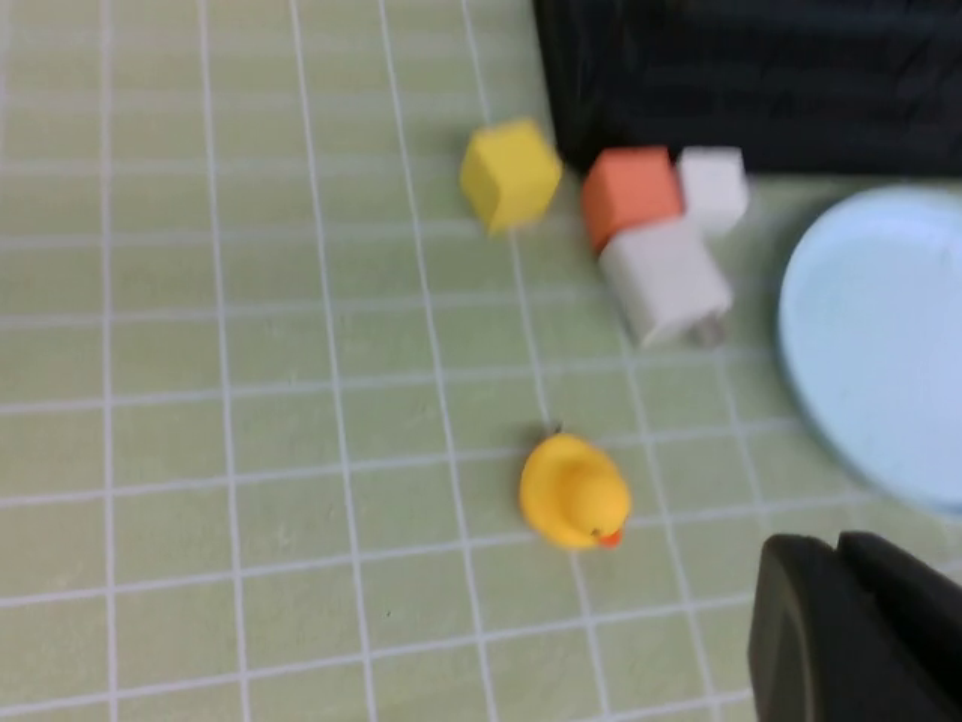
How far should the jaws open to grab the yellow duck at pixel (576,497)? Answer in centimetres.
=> Maybe 4.6 cm.
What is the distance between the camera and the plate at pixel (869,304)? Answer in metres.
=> Roughly 0.487 m from the viewpoint.
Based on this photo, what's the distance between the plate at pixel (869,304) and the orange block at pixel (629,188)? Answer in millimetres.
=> Looks like 151 mm.
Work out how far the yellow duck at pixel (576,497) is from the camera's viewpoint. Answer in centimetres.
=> Close to 37.5 cm.
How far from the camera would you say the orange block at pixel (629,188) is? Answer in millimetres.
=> Estimated at 446 mm.
